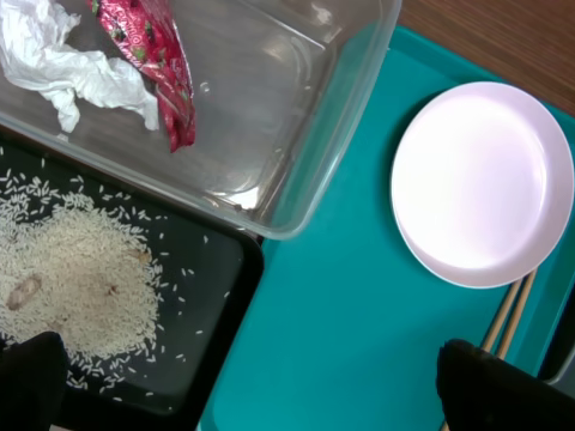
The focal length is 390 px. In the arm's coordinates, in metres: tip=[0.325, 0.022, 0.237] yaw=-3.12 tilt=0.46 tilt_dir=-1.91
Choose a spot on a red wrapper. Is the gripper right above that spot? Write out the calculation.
Red wrapper: pixel (137, 19)
Spot straight below the gripper: (205, 247)
Error right in the image ≈ -0.053 m
Error up in the image ≈ 0.170 m
Image right, in the arm's axes = (cos(yaw), sin(yaw)) = (cos(-3.12), sin(-3.12)) = (-1.000, -0.022)
Image up, in the arm's axes = (-sin(yaw), cos(yaw)) = (0.022, -1.000)
Move = error right × image right + error up × image up = -0.053 × (-1.000, -0.022) + 0.170 × (0.022, -1.000) = (0.057, -0.169) m
New position = tip + move = (0.325, 0.022) + (0.057, -0.169) = (0.382, -0.147) m
Distance to move = √(0.057² + (-0.169)²) = 0.178 m
Lined up (within 0.02 m)? 0.178 ≥ 0.02, so no
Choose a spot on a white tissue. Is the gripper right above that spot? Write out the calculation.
White tissue: pixel (56, 71)
Spot straight below the gripper: (205, 247)
Error right in the image ≈ -0.107 m
Error up in the image ≈ 0.128 m
Image right, in the arm's axes = (cos(yaw), sin(yaw)) = (cos(-3.12), sin(-3.12)) = (-1.000, -0.022)
Image up, in the arm's axes = (-sin(yaw), cos(yaw)) = (0.022, -1.000)
Move = error right × image right + error up × image up = -0.107 × (-1.000, -0.022) + 0.128 × (0.022, -1.000) = (0.110, -0.126) m
New position = tip + move = (0.325, 0.022) + (0.110, -0.126) = (0.435, -0.104) m
Distance to move = √(0.110² + (-0.126)²) = 0.167 m
Lined up (within 0.02 m)? 0.167 ≥ 0.02, so no
